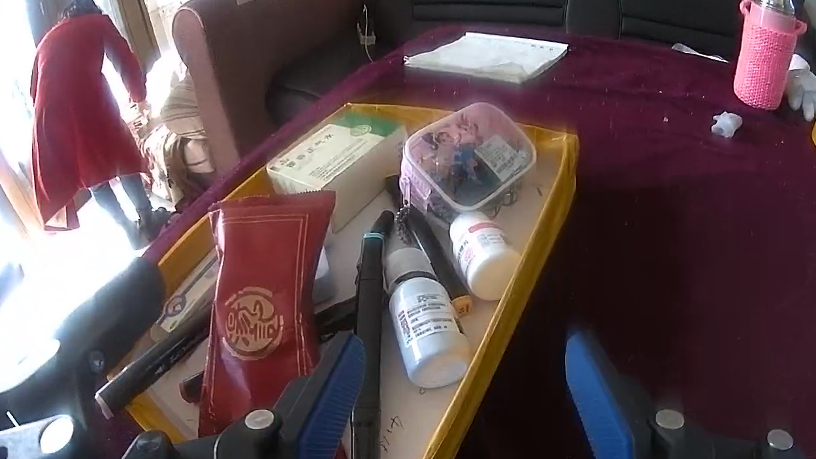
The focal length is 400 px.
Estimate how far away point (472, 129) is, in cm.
28.7
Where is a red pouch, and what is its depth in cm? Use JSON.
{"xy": [267, 239], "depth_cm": 21.2}
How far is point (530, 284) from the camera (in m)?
0.228
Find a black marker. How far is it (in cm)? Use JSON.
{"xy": [365, 422], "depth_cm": 17.8}
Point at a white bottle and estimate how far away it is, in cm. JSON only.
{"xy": [434, 348], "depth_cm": 18.8}
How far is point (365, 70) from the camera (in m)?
0.541
